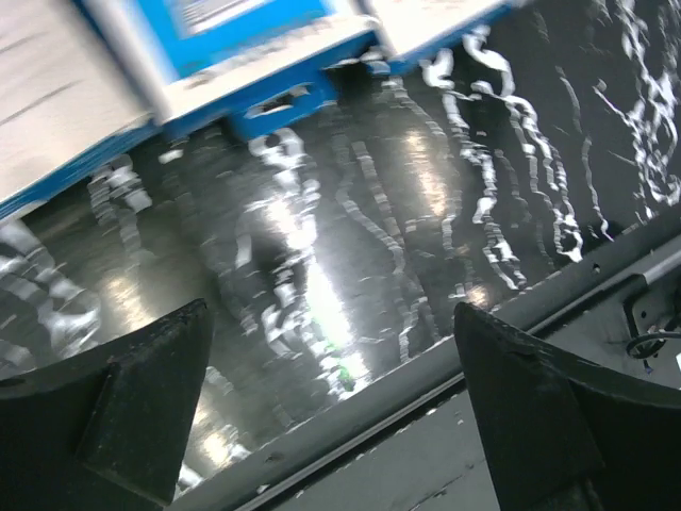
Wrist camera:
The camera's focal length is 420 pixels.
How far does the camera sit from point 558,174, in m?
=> ~0.326 meters.
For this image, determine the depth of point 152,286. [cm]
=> ~25.3 centimeters.
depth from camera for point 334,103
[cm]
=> ~27.4 centimeters.
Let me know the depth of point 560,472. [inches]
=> ~3.3 inches.
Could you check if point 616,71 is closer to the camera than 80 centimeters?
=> Yes.
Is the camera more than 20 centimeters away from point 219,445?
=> Yes.
